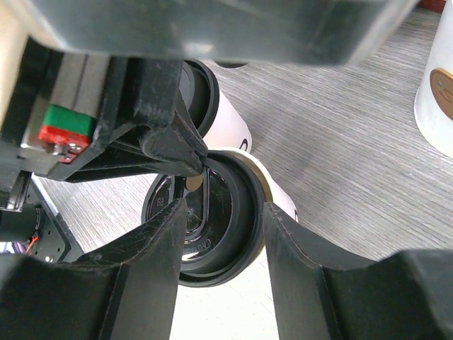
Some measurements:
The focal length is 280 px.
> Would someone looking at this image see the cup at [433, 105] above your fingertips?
Yes.
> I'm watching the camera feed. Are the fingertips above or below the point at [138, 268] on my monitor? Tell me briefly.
In the 2D image, the fingertips are above the point at [138, 268].
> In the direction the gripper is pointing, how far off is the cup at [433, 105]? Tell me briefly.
73 mm along the approach axis.
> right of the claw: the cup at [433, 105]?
yes
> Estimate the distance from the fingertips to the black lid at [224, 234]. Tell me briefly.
Close to 19 mm.
